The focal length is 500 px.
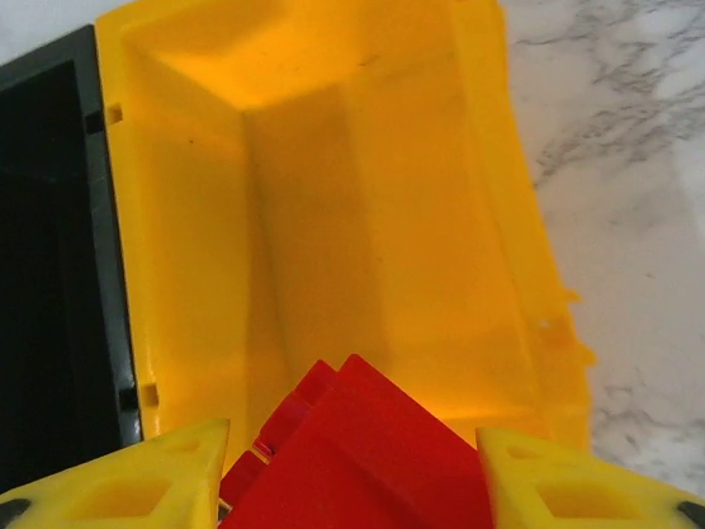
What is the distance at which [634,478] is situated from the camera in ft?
0.231

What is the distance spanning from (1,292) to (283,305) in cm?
13.3

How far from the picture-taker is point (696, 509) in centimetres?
6.2

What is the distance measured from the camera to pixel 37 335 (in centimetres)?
24.1

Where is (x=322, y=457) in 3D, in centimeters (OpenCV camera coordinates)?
(-0.5, 3.3, 8.6)

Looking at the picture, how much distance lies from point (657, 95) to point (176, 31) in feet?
0.554

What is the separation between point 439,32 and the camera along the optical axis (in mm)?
189

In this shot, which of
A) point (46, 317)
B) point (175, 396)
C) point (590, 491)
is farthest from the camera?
point (46, 317)

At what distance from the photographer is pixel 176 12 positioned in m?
0.153

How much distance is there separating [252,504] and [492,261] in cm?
13.7

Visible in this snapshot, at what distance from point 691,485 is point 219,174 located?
0.203m

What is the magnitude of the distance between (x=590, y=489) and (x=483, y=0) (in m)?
0.111

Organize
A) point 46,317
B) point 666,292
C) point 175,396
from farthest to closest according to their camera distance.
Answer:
point 46,317, point 666,292, point 175,396

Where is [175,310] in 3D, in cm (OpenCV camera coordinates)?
(-5.6, 1.5, 15.9)

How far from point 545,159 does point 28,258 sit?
24.3 centimetres

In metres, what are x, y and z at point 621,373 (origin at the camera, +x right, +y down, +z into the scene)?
(0.096, 0.039, 0.178)

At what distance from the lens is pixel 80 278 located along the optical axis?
0.841ft

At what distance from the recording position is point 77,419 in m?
0.250

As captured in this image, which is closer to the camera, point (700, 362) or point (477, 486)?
point (477, 486)

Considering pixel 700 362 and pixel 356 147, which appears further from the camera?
pixel 356 147

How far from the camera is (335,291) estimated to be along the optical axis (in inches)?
8.31

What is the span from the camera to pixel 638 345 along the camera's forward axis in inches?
6.94

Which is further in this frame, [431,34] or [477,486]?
[431,34]
